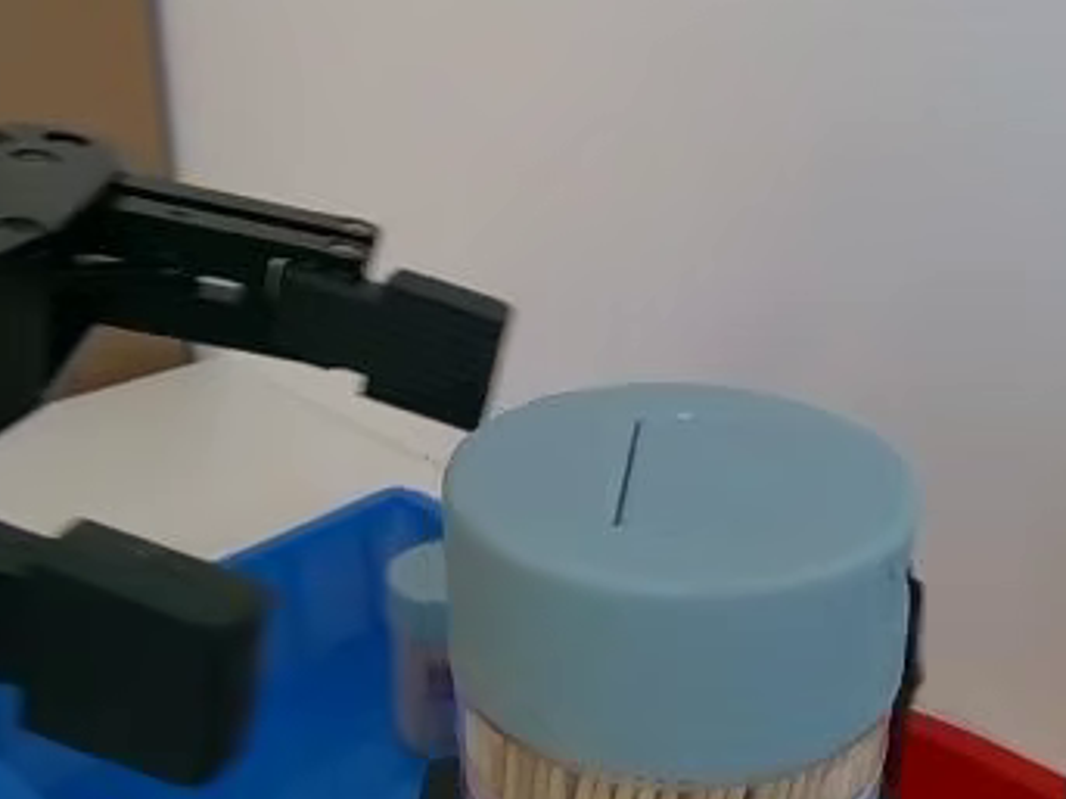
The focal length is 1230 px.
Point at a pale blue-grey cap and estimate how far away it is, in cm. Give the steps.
Pixel: (679, 558)
Opposite edges: (449, 584), (905, 584)
Size in the image = 905 − 449 = 456 px
Actual size ≈ 4.2 cm
Depth = focal length × actual size ÷ size in the image = 1230 × 4.2 ÷ 456 = 11.3 cm
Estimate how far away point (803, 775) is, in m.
0.112
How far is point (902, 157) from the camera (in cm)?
50.7
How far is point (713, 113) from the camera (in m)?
0.561
